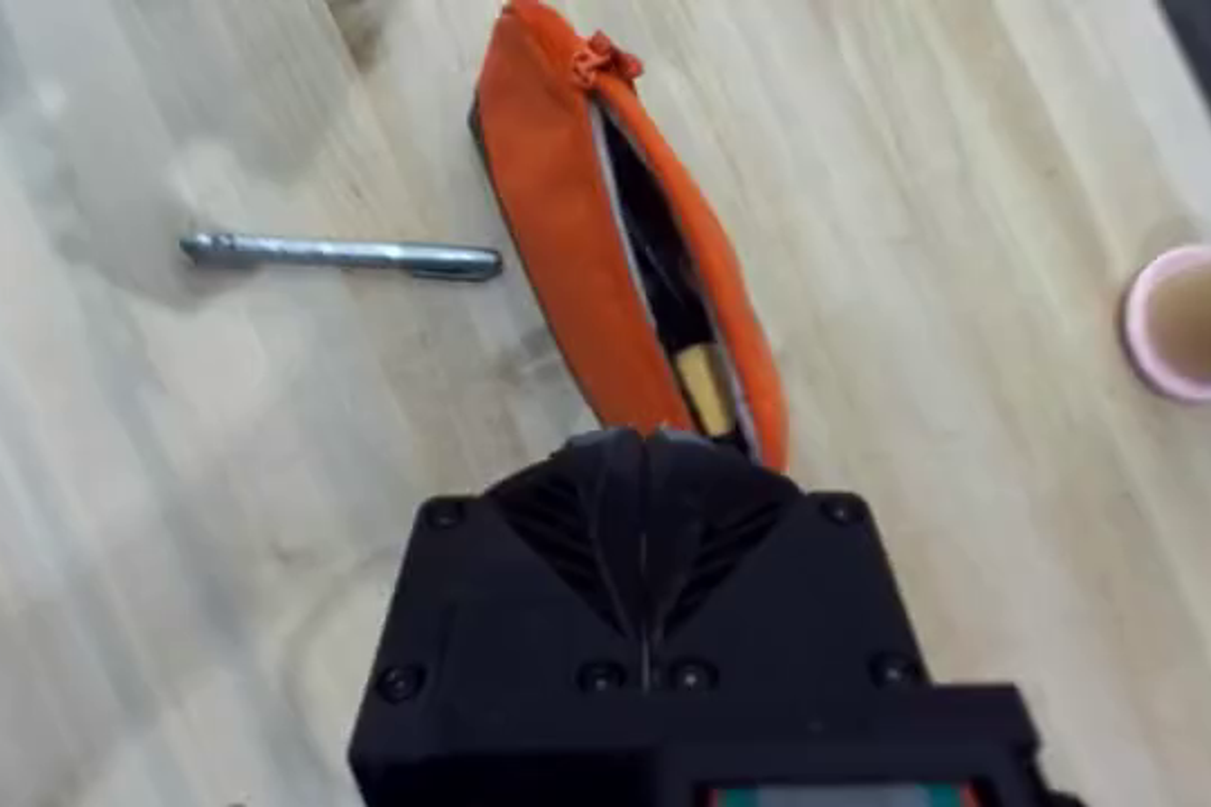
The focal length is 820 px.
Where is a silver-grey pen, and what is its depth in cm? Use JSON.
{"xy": [440, 261], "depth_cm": 38.1}
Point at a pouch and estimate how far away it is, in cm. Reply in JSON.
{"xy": [624, 247], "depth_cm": 30.4}
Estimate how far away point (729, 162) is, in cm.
41.1
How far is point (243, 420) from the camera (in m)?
0.374
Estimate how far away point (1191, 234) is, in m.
0.436
